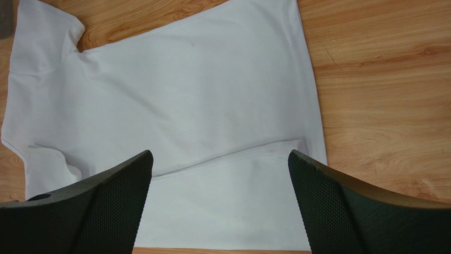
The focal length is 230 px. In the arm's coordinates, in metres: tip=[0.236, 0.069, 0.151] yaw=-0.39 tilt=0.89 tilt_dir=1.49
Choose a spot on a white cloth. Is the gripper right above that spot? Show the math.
White cloth: at (195, 92)
Spot straight below the gripper: (263, 135)
Offset right in the image ≈ -0.094 m
Offset up in the image ≈ 0.057 m
Image right, in the arm's axes = (cos(yaw), sin(yaw)) = (cos(-0.39), sin(-0.39)) = (0.925, -0.380)
Image up, in the arm's axes = (-sin(yaw), cos(yaw)) = (0.380, 0.925)
Move = offset right × image right + offset up × image up = -0.094 × (0.925, -0.380) + 0.057 × (0.380, 0.925) = (-0.065, 0.088) m
Target = tip + move = (0.236, 0.069) + (-0.065, 0.088) = (0.171, 0.157) m
Distance to move = √((-0.065)² + 0.088²) = 0.109 m
Lined up (within 0.02 m)? 0.109 ≥ 0.02, so no
